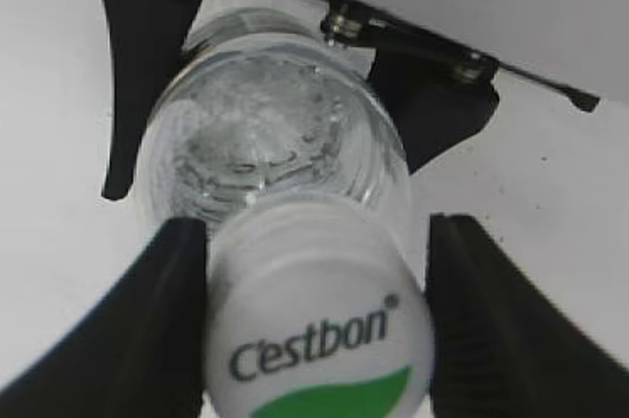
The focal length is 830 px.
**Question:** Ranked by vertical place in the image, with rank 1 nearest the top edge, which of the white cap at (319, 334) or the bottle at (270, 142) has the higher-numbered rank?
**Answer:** the white cap

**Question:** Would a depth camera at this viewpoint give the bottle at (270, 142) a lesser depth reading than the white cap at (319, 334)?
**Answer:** no

